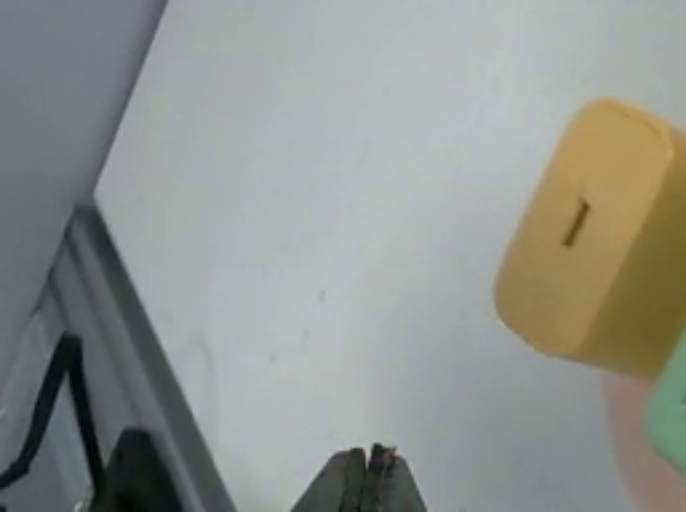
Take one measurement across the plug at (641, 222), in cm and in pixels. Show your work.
Real span: about 3.9 cm
Endpoints: (576, 359), (684, 136)
Span in the image = sqrt((684 - 576)^2 + (359 - 136)^2) = 248 px
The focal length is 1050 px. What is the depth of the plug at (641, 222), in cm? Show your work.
Distance = focal length * real span / span in the image = 1050 * 3.9 / 248 = 16.5 cm
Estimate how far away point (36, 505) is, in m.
0.57
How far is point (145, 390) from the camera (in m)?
0.48
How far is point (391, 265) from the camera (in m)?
0.34
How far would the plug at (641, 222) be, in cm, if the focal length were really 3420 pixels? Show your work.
Distance = focal length * real span / span in the image = 3420 * 3.9 / 248 = 53.8 cm
